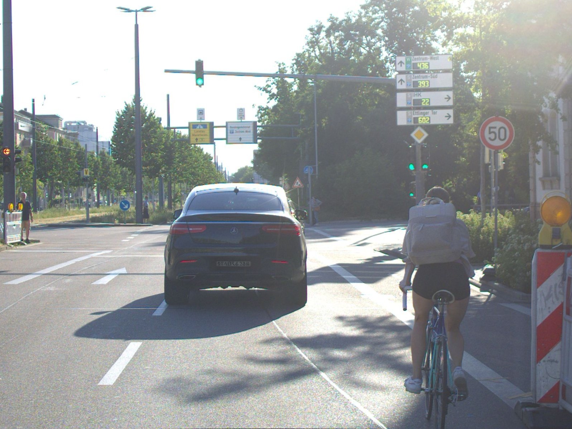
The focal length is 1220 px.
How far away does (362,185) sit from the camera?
74804 millimetres

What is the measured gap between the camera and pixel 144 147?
247 ft

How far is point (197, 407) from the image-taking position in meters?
9.08

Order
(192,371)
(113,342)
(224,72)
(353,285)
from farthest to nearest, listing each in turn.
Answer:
(224,72) > (353,285) > (113,342) > (192,371)

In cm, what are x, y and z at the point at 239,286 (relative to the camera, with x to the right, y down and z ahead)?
(-64, 98, 1669)

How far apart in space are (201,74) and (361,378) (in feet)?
98.8

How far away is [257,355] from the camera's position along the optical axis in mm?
11936

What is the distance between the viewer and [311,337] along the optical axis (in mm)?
13530

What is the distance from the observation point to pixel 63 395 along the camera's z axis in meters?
9.44

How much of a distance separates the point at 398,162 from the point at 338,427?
67.3 meters

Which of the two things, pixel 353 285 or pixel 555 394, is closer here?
pixel 555 394

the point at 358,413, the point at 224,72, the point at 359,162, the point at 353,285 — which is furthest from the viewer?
the point at 359,162

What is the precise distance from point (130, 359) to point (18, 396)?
7.37 feet

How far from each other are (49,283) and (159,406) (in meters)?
13.2

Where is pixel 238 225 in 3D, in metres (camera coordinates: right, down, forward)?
(-0.62, 0.14, 16.06)

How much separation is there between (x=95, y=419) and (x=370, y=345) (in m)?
4.91

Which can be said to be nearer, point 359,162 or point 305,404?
point 305,404

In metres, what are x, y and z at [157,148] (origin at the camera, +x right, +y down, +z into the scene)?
(-7.93, -4.03, 75.25)

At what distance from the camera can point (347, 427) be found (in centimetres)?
815

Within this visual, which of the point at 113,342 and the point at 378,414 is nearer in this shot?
the point at 378,414

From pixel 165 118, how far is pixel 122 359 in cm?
6569

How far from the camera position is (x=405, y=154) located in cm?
7926

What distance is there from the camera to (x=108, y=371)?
35.4 feet
